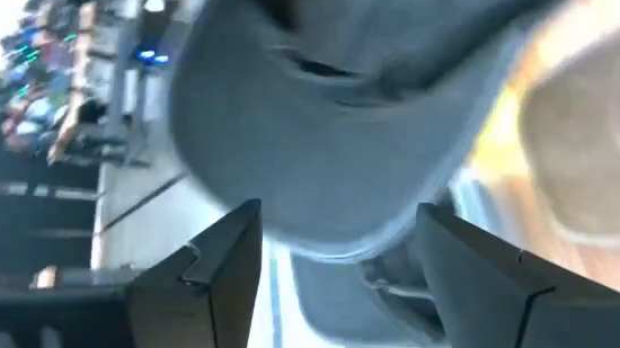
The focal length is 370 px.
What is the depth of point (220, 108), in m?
0.197
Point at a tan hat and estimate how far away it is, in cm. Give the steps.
Pixel: (599, 117)
Edge pixels: (598, 43), (598, 242)
Size in the image = 242 − 43 = 199 px
Actual size ≈ 15.0 cm
Distance from the camera = focal length × actual size ÷ size in the image = 370 × 15.0 ÷ 199 = 27.9 cm
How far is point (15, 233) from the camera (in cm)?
397.1
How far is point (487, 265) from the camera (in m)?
0.071
